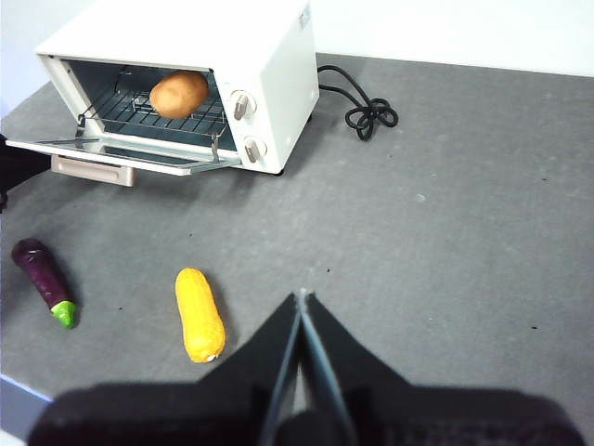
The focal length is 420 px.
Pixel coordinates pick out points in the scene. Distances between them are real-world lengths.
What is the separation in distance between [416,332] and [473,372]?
0.072 metres

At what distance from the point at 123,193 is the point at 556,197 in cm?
66.7

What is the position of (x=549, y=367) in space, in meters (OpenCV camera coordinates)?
(0.266, 0.158, 0.455)

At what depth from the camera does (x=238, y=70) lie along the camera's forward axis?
52.7cm

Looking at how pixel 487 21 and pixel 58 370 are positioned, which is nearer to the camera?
pixel 58 370

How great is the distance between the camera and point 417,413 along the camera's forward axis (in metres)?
0.054

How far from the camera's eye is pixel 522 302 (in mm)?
506

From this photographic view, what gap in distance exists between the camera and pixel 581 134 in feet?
2.229

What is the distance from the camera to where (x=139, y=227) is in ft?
2.119

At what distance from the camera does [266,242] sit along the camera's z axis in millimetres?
603

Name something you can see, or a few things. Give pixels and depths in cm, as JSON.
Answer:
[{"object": "table", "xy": [464, 233], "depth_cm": 57.8}, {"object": "eggplant", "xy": [42, 280], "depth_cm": 55.7}]

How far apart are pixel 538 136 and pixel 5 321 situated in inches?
33.01

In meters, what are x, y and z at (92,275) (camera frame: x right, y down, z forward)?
(-0.300, 0.077, 0.596)

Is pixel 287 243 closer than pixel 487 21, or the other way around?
pixel 287 243

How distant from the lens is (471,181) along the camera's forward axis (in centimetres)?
63.8

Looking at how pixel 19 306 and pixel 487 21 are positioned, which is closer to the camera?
pixel 19 306

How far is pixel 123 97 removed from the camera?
747 millimetres

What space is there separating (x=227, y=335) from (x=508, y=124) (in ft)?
1.873
